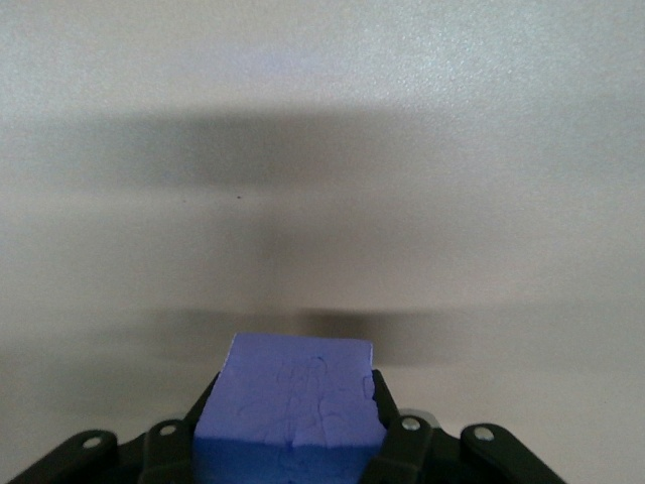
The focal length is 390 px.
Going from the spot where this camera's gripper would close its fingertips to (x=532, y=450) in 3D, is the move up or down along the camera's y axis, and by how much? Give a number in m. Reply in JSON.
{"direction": "down", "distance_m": 0.049}

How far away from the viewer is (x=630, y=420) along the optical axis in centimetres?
19.3

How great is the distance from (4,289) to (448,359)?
22.4cm

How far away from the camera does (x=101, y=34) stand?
0.15m

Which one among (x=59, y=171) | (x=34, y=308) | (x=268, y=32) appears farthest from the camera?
(x=34, y=308)

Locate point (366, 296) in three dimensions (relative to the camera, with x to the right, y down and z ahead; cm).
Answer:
(1.9, 2.5, 18.1)

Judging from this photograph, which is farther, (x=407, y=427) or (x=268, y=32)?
(x=268, y=32)

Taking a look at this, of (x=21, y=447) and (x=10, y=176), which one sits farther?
(x=21, y=447)

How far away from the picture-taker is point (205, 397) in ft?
0.43

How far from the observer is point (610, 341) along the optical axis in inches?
7.05

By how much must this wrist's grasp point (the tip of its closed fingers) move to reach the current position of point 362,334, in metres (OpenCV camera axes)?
(0.029, -0.016, 0.024)

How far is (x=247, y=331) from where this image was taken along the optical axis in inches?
7.56

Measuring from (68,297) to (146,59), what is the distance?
122 mm

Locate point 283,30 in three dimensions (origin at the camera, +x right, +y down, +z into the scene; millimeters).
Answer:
(-16, -80, 146)

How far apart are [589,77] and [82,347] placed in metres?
0.26

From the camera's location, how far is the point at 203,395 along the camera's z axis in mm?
133

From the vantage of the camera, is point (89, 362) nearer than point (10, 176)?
No

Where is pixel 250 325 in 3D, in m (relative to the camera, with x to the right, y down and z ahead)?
(-0.036, 0.040, 0.191)

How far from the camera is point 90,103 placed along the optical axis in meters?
0.16

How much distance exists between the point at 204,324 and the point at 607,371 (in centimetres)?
19.6

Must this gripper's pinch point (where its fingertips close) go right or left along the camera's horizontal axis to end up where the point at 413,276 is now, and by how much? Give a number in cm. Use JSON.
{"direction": "right", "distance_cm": 5.1}

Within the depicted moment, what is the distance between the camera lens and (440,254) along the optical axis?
0.562ft

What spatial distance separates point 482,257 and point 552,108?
0.212 ft

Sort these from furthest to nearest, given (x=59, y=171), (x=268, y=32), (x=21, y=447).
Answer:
(x=21, y=447) > (x=59, y=171) > (x=268, y=32)

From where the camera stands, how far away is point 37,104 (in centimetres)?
16.2

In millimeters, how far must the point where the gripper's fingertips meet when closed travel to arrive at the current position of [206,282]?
65

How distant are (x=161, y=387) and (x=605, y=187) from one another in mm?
230
